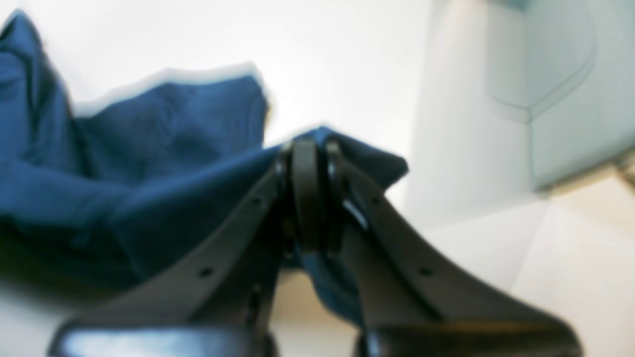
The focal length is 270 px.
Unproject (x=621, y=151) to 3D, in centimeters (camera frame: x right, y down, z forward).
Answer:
(26.5, -2.4, 23.3)

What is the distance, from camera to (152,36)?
327 millimetres

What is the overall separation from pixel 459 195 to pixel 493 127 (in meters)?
0.112

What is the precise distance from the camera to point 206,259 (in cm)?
6.2

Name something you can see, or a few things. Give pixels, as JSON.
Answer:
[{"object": "shirt", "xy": [163, 129]}]

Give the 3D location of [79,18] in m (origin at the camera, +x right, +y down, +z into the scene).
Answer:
(-0.289, -0.194, 0.323)

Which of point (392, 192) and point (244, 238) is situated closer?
point (244, 238)

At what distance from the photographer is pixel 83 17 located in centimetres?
32.4

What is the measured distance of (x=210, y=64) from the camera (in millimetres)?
322

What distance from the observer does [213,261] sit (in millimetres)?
61

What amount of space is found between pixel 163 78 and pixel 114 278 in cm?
21.6

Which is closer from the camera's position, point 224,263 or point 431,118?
point 224,263

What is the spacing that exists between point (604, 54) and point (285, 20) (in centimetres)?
35.3

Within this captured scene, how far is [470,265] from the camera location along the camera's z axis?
27.7 centimetres

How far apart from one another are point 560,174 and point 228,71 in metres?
0.387

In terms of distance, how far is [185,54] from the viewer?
0.324 m

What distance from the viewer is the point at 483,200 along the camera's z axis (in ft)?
1.000
